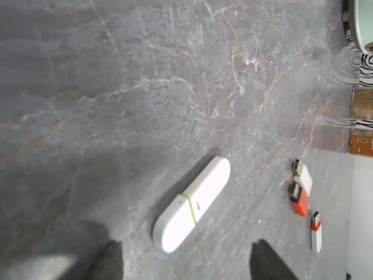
[INFO] remaining TCP advance to the red drive located at (x=299, y=199) (inches): 4.8
[INFO] the red drive located at (x=299, y=199) L/R of the gripper: right
[INFO] lens-to-white drive located at (x=304, y=175) distance (inches): 10.1
